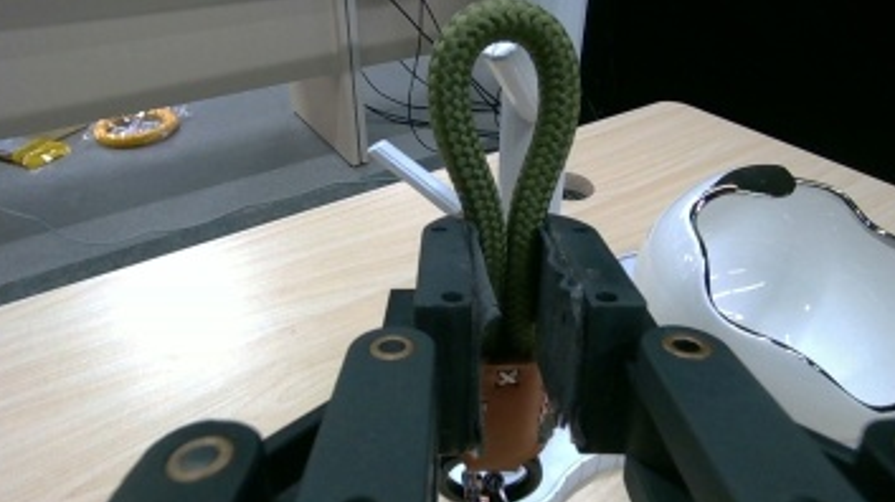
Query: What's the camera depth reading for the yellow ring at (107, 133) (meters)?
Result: 1.919
